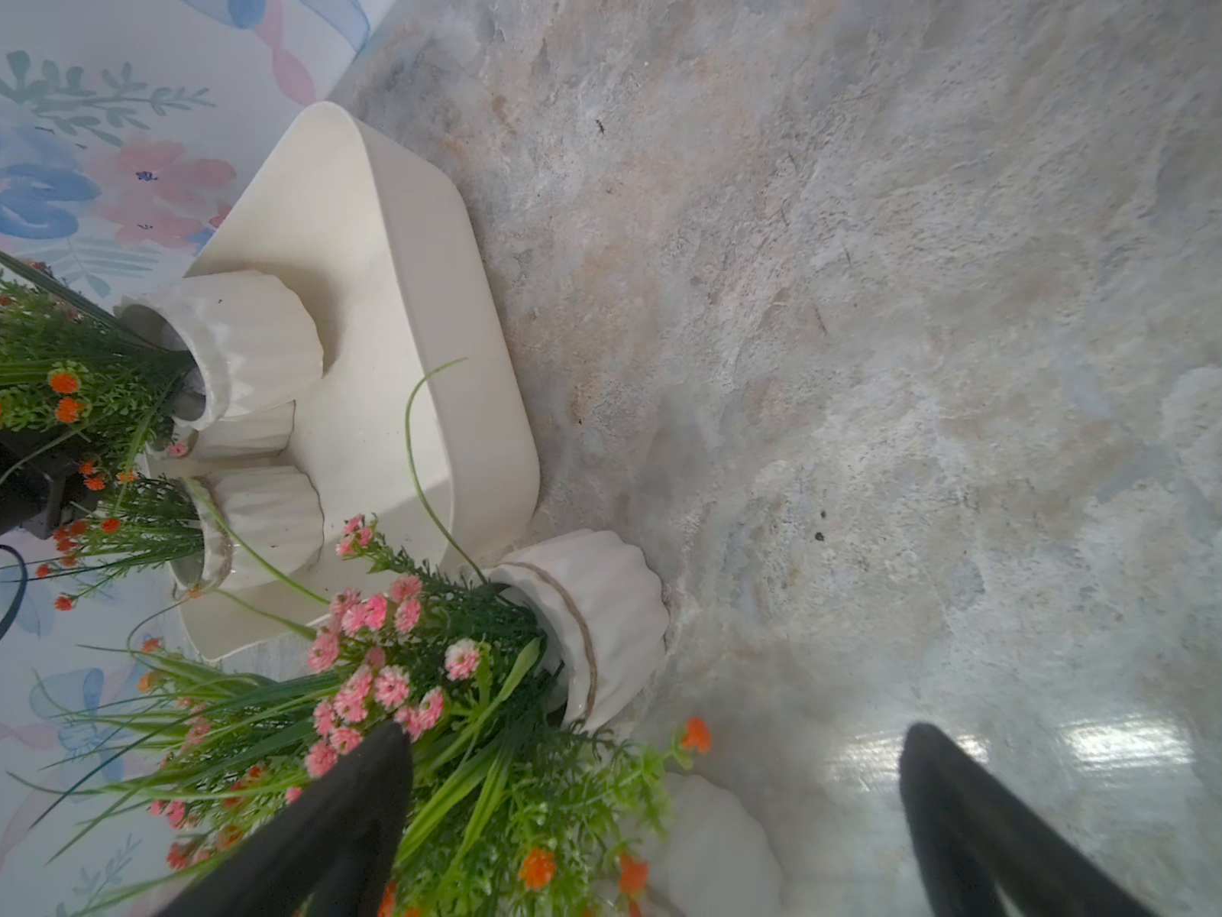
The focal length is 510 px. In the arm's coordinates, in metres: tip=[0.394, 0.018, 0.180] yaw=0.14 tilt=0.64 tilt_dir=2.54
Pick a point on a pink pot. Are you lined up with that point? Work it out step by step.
Pink pot: pixel (596, 620)
Going straight down, the gripper lands at: (841, 555)
Error right in the image ≈ -0.101 m
Error up in the image ≈ -0.029 m
Image right, in the arm's axes = (cos(yaw), sin(yaw)) = (cos(0.14), sin(0.14)) = (0.990, 0.140)
Image up, in the arm's axes = (-sin(yaw), cos(yaw)) = (-0.140, 0.990)
Move = error right · image right + error up · image up = -0.101 · (0.990, 0.140) + (-0.029) · (-0.140, 0.990) = (-0.096, -0.043) m
Goal = tip + move = (0.394, 0.018) + (-0.096, -0.043) = (0.298, -0.025) m
Length of the move = √((-0.096)² + (-0.043)²) = 0.105 m
Lined up (within 0.02 m)? 0.105 ≥ 0.02, so no
